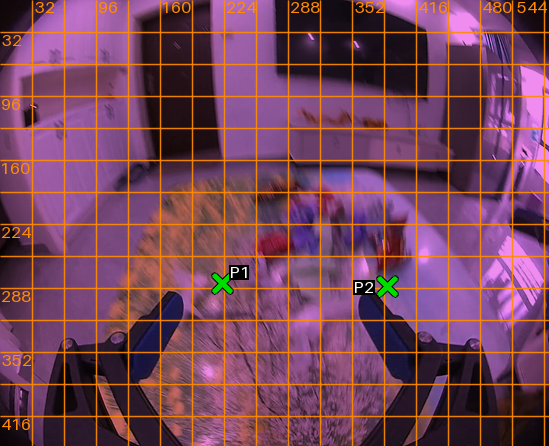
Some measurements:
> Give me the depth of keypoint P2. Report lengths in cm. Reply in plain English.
Relative to the camera, keypoint P2 sits at a depth of 25.1 centimetres.
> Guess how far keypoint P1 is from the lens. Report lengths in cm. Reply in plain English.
Keypoint P1 is at a depth of 27.1 centimetres.
